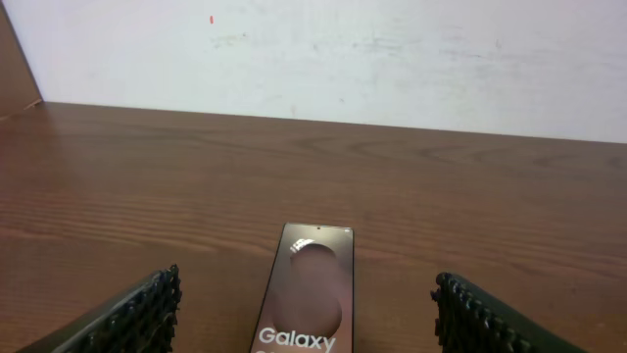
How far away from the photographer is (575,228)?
1.267 ft

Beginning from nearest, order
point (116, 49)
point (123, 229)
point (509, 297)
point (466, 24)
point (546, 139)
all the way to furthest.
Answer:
1. point (509, 297)
2. point (123, 229)
3. point (466, 24)
4. point (116, 49)
5. point (546, 139)

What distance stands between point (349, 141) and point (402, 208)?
0.188m

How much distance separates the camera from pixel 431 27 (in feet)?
1.720

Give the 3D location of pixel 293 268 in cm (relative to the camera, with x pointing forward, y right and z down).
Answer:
(30.8, -2.2, 8.8)

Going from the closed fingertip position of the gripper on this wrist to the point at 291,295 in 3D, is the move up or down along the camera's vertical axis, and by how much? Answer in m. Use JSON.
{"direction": "down", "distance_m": 0.071}

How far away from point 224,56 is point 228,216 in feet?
1.074

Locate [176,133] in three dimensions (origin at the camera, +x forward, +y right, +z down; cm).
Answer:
(53.2, -23.4, -7.3)

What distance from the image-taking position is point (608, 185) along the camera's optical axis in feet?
1.584

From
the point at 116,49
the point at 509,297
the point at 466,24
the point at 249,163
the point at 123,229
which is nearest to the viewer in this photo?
the point at 509,297

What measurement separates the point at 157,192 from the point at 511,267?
412mm

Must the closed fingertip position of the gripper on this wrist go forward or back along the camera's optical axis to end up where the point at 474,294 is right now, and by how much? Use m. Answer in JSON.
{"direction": "back", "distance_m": 0.019}

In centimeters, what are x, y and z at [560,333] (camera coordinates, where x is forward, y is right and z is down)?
(26.6, 20.6, 13.2)

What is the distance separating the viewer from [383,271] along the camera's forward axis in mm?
312

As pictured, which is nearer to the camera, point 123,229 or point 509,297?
point 509,297

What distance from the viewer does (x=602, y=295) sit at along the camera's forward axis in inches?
11.92

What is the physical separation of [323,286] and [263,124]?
1.226ft

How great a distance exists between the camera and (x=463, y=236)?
36.2cm

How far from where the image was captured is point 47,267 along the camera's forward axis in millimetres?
288

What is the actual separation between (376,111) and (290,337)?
0.456 meters

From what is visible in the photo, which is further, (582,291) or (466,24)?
(466,24)

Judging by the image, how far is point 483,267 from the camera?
1.064 feet

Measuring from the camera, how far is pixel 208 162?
0.462 meters

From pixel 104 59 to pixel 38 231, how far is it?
1.233 feet

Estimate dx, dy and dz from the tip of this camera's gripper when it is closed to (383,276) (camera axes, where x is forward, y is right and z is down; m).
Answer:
(0.211, 0.066, 0.061)

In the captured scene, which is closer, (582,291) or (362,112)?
(582,291)

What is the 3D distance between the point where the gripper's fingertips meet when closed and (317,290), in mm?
199
